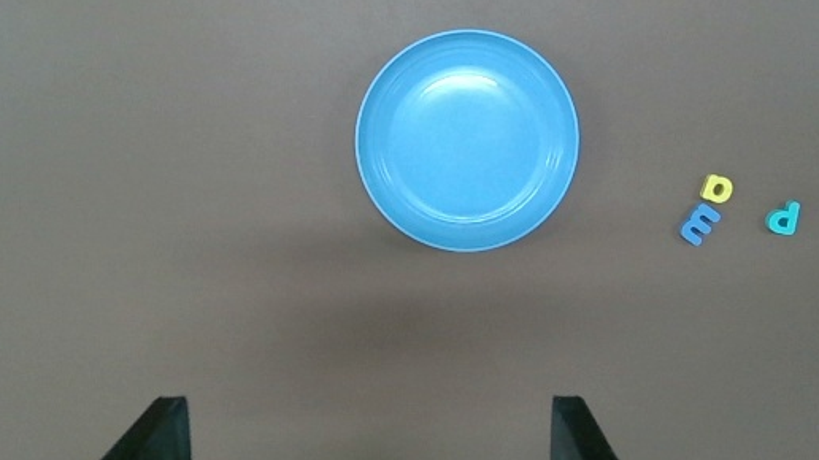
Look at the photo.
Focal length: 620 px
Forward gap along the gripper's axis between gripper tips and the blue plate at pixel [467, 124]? around 40.4 cm
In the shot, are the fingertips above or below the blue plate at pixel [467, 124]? below
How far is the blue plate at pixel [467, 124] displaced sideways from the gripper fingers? right by 6.1 cm
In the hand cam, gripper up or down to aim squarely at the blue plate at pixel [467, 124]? up
